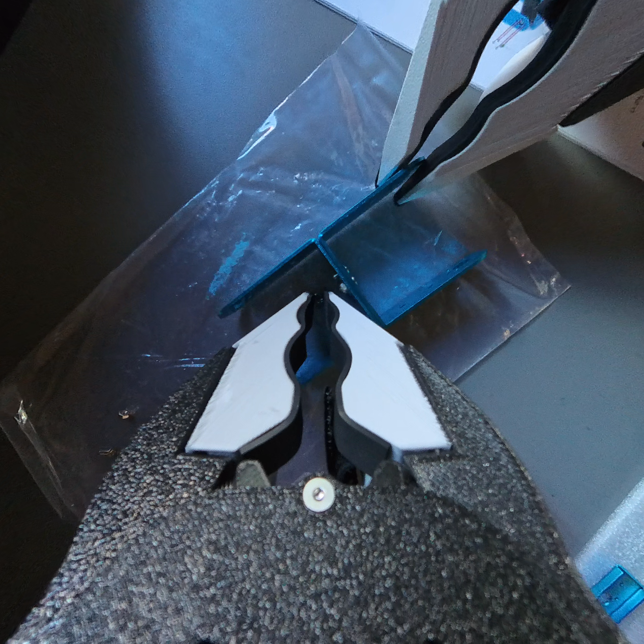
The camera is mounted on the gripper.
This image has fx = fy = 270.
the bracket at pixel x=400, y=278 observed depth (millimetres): 153
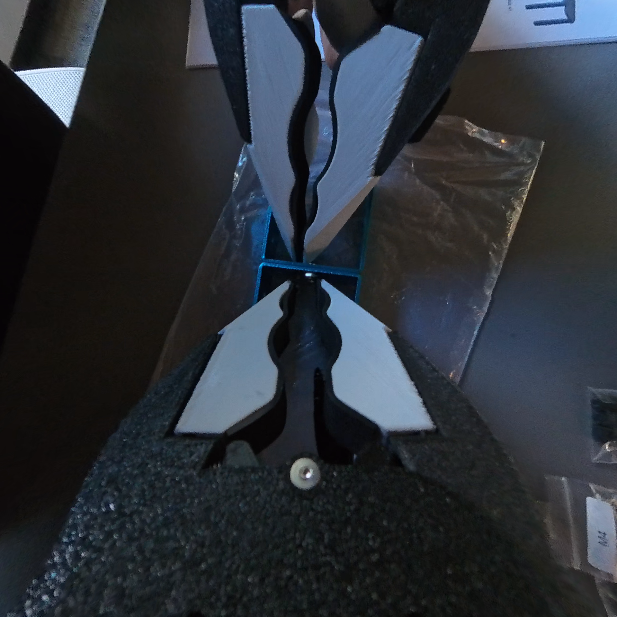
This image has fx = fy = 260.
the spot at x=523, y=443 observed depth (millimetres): 145
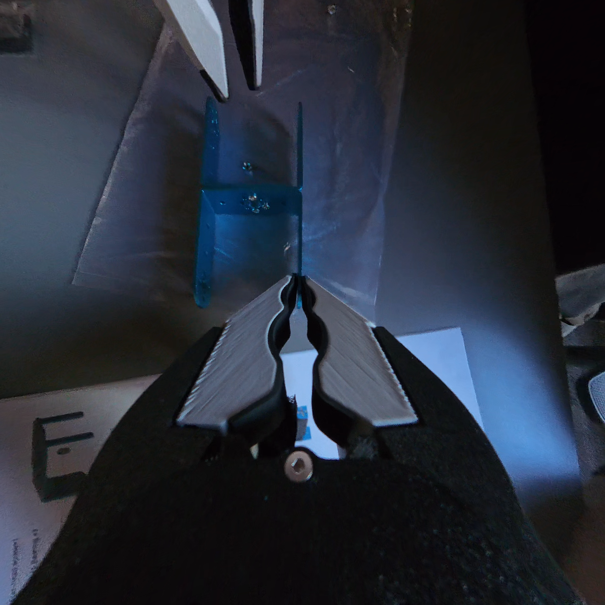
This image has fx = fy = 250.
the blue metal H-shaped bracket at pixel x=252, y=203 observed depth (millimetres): 151
